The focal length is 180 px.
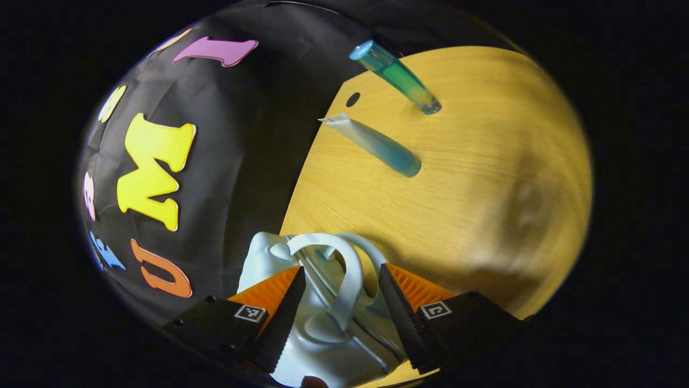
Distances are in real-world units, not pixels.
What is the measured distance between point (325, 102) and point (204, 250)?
2.245 feet

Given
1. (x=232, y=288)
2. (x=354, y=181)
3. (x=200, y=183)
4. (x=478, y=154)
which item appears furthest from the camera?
(x=232, y=288)

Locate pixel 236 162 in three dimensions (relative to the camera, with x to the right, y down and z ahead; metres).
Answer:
(-0.299, -0.105, 0.398)

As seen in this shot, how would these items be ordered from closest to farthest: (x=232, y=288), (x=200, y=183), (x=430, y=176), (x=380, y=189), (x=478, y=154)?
(x=478, y=154), (x=430, y=176), (x=380, y=189), (x=200, y=183), (x=232, y=288)

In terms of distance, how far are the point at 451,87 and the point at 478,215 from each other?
211 mm

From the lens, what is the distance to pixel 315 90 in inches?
18.05

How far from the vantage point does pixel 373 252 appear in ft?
0.523

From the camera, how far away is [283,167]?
470 mm

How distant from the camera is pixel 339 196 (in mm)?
308

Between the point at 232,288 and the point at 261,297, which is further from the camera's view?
the point at 232,288

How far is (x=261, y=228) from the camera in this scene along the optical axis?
471 millimetres

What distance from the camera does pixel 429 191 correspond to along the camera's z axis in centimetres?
17.3

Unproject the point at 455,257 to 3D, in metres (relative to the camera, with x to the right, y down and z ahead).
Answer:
(0.108, 0.067, 0.129)

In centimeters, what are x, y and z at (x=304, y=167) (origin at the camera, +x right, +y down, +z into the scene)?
(-11.3, -9.2, 48.2)

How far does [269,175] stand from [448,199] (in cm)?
44.7

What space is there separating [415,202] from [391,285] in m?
0.116

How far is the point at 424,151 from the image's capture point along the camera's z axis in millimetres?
190

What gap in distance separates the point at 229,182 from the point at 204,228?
0.614 feet

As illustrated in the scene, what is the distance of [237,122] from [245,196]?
0.248 metres

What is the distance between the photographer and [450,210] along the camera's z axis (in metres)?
0.148

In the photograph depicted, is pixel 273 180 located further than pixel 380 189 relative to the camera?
Yes

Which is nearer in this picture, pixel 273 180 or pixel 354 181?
pixel 354 181

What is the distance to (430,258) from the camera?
149 millimetres
